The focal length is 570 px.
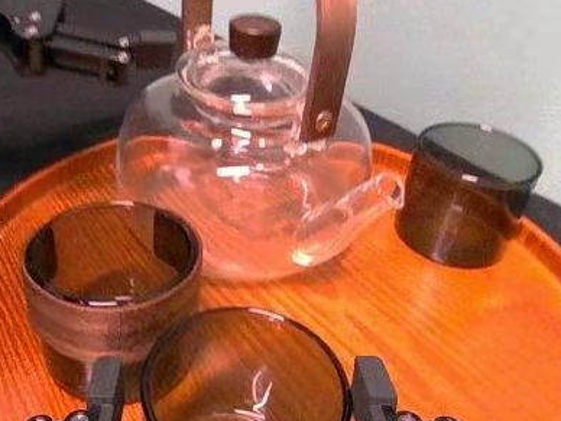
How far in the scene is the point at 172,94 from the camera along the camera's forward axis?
290 millimetres

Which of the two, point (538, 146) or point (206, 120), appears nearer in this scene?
point (206, 120)

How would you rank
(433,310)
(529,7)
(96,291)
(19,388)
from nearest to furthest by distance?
1. (19,388)
2. (96,291)
3. (433,310)
4. (529,7)

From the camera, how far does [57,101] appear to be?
45.9 cm

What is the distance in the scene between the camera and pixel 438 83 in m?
0.45

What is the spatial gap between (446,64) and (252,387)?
1.043 ft

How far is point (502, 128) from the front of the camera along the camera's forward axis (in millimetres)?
427

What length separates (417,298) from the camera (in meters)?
0.30

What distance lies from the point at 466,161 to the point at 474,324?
100 mm

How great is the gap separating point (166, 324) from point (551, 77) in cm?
31.3

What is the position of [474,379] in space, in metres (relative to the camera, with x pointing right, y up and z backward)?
(0.086, -0.076, -0.265)

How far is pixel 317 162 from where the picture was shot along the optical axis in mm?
269

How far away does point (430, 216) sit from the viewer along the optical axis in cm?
32.5

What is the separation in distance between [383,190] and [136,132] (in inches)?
5.01

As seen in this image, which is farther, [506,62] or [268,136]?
[506,62]

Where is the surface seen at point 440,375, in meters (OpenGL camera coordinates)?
(0.071, -0.074, -0.265)

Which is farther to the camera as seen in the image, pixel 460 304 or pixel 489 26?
pixel 489 26

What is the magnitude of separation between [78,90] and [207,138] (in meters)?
0.27

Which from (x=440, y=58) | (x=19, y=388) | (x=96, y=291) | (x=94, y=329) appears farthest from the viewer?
(x=440, y=58)

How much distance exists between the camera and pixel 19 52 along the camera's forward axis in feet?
0.83

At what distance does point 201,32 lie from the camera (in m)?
0.32

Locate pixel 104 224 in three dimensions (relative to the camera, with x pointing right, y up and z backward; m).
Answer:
(-0.079, -0.007, -0.250)

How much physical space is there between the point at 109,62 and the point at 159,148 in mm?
47
